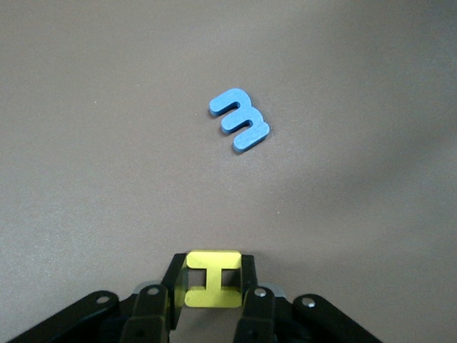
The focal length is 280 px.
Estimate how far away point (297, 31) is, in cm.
18.7
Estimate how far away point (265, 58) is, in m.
0.183
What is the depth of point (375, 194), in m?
0.170
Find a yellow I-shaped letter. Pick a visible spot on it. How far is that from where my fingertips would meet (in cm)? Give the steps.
Where the fingertips would meet: at (213, 279), depth ≈ 16.4 cm
Yellow I-shaped letter: at (213, 296), depth ≈ 14.7 cm
Ahead = object depth − fingertip depth = 14.7 − 16.4 = -1.7 cm
Right of the fingertips ≈ 0.1 cm
Down from the fingertips ≈ 0.3 cm
Distance = √(ahead² + right² + down²) = √((-1.7)² + 0.1² + 0.3²) = 1.7 cm
